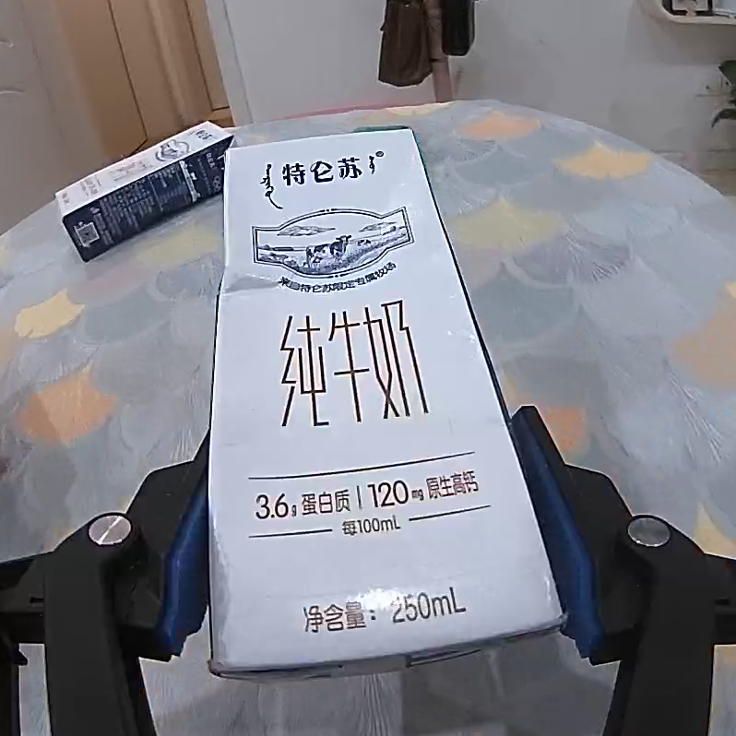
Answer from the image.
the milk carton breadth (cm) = 5.3
